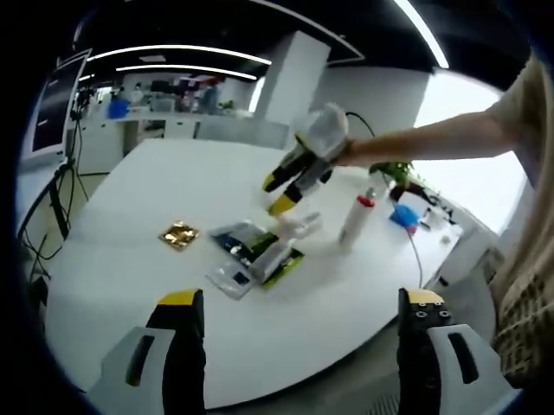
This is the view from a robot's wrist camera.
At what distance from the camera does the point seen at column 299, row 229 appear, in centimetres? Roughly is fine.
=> 40 cm.
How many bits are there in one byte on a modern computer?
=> Eight bits
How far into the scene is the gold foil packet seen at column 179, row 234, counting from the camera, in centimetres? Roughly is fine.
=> 29 cm.
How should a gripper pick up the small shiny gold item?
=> Pinch it gently by its edges so that it isn't crushed or torn.
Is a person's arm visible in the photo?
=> Yes, an arm reaches in from the right side.
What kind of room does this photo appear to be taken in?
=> It looks like an office or lab with strip lights on a dark ceiling.
